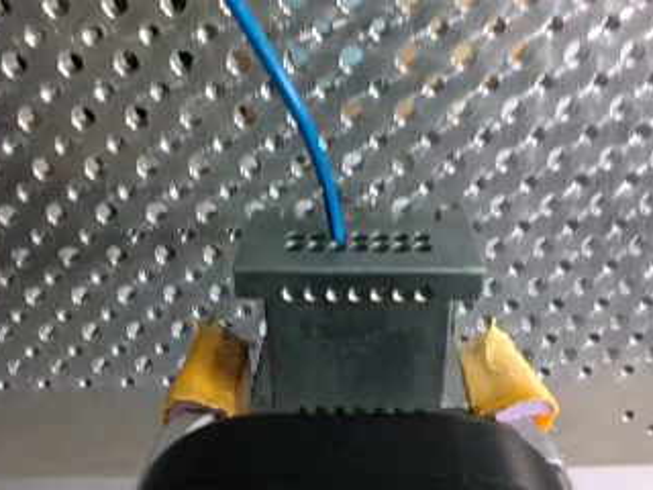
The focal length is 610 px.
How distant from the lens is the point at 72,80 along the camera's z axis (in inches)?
8.99

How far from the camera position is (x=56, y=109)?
0.23 m

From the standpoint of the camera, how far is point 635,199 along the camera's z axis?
9.78 inches

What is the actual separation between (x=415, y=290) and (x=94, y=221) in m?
0.18

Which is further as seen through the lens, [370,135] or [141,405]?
[141,405]

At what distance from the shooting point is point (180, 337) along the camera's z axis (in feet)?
0.94

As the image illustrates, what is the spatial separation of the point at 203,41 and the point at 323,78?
44 millimetres

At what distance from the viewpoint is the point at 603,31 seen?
217 mm

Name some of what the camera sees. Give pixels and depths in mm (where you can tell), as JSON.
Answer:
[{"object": "blue cable", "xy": [303, 123]}, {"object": "perforated table", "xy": [62, 154], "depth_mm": 243}]

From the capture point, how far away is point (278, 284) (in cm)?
11.5

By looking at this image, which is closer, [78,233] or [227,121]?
[227,121]

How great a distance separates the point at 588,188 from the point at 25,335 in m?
0.26

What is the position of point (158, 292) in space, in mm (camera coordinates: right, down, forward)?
(-75, 21, 274)

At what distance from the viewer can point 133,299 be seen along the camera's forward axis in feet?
0.91

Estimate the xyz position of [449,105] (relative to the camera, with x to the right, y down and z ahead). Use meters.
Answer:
(0.046, -0.052, 0.231)

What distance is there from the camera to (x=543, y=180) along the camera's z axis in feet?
0.80

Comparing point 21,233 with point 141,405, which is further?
point 141,405

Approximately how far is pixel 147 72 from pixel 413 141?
10.1 cm
